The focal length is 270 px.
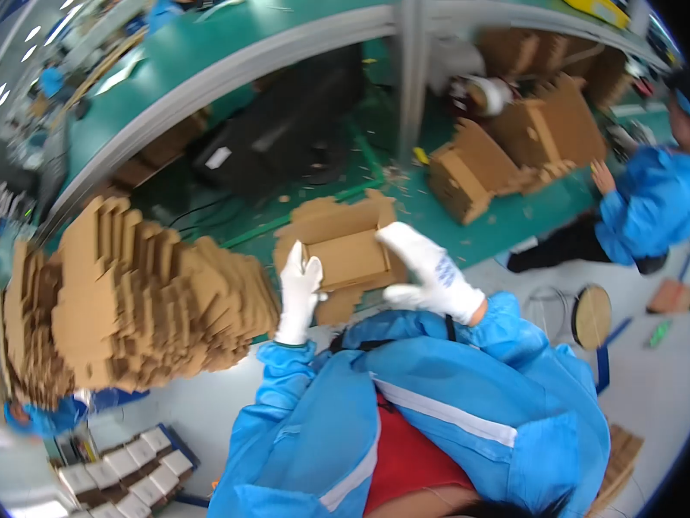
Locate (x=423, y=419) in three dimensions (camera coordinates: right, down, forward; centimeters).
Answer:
(6.9, 13.5, 18.9)

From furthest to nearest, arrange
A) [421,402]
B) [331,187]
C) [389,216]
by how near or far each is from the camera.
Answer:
[331,187] > [389,216] > [421,402]

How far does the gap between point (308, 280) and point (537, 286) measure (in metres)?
1.484

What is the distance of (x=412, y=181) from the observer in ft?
2.262

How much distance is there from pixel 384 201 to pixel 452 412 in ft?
1.702

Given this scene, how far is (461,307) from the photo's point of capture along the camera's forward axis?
0.344 meters

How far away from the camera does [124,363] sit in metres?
0.255

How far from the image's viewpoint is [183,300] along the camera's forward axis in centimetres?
37.0

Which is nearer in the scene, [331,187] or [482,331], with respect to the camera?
[482,331]

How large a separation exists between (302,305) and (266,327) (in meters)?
0.188

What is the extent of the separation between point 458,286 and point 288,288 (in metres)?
0.254

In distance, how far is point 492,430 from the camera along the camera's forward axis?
0.160 meters

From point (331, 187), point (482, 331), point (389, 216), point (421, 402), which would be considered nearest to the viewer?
point (421, 402)

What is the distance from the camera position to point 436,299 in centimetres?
35.1

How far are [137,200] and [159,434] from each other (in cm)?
155.0

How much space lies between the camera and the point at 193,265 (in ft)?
1.423

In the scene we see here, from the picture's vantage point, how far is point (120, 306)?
0.757ft

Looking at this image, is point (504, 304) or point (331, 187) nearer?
point (504, 304)

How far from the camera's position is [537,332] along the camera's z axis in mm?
331

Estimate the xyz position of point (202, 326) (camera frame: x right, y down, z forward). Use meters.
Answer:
(-0.263, 0.128, 0.432)

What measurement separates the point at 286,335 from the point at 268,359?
4.7 cm

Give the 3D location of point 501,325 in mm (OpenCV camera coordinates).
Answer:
(226, 95, 327)
